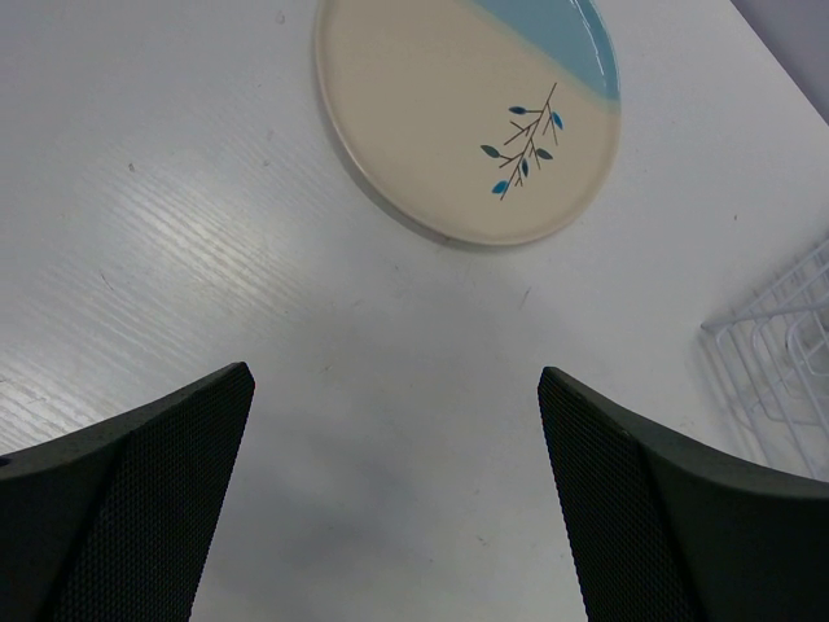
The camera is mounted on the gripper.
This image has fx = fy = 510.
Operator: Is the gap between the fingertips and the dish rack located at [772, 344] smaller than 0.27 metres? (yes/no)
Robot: No
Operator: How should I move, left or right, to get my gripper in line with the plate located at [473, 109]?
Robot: Right
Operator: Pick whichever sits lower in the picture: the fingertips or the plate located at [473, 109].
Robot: The fingertips
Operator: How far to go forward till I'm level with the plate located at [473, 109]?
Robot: 21.0 centimetres
